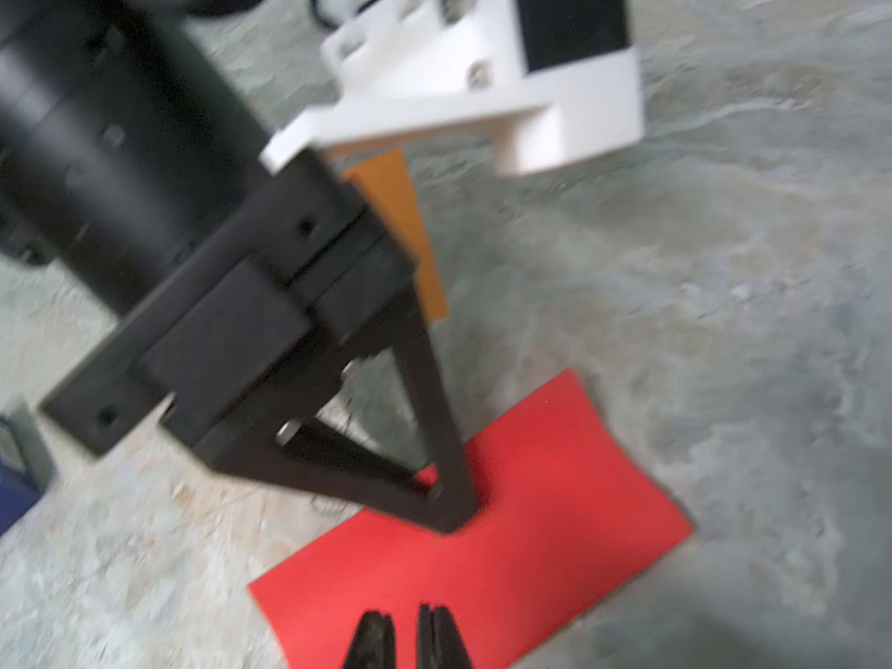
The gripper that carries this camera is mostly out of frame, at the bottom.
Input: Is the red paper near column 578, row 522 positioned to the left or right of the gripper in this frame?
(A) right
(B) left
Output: A
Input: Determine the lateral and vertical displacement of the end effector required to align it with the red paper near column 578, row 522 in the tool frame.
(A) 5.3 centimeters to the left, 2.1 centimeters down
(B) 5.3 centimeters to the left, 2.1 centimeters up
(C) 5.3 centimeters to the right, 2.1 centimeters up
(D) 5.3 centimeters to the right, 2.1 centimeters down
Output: D
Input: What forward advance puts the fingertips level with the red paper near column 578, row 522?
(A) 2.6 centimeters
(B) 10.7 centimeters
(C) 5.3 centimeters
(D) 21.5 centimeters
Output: C
